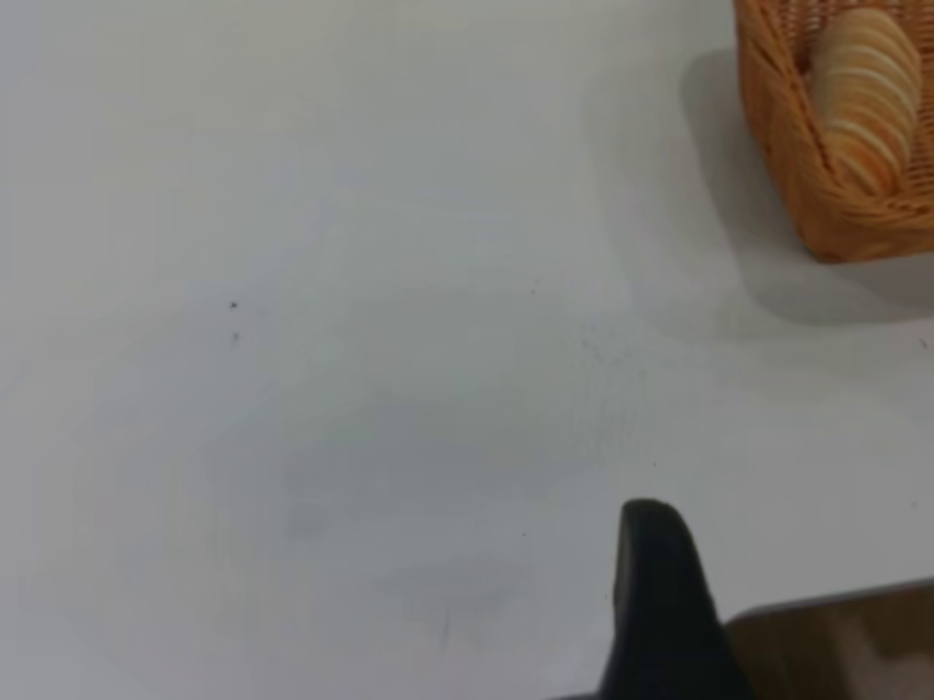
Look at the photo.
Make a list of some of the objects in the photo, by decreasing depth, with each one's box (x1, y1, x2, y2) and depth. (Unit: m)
bread loaf: [810, 9, 922, 195]; 0.476 m
brown wicker basket: [734, 0, 934, 262]; 0.449 m

